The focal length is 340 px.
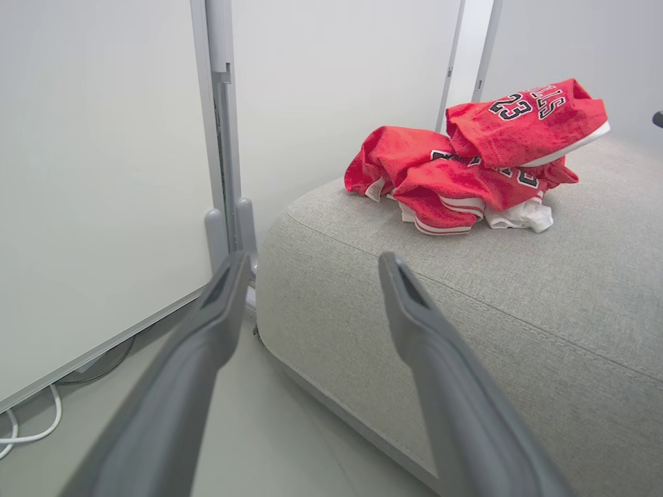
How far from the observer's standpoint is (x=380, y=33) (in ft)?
2.872

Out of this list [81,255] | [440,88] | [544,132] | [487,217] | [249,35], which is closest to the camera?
[544,132]

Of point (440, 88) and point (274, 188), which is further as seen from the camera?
point (440, 88)

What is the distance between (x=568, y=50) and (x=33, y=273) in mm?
1358

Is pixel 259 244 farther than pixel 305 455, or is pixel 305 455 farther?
pixel 259 244

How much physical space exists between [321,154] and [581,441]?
764 mm

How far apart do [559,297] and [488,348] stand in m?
0.075

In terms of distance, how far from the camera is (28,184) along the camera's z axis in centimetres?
40.9

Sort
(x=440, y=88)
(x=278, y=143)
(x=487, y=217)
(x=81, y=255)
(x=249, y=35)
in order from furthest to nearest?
(x=440, y=88), (x=278, y=143), (x=249, y=35), (x=81, y=255), (x=487, y=217)

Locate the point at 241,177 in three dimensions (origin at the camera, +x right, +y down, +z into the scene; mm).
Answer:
(-187, -149, 697)

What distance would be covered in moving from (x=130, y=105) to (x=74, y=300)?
1.011 ft

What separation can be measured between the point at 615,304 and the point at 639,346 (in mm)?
38

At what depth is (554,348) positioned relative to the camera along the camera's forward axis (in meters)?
0.272

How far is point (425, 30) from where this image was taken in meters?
1.037

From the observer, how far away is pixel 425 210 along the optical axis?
1.133ft

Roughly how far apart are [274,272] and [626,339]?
0.367 m

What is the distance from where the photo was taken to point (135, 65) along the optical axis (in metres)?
0.462

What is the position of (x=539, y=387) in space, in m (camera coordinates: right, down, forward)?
(0.167, 0.112, 0.274)

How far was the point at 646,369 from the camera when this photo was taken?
245mm

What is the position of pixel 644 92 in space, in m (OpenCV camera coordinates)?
(0.848, -0.422, 0.879)

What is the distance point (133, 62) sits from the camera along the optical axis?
1.499ft

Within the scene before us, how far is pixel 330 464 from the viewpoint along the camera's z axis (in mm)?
499

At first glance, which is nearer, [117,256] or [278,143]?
[117,256]
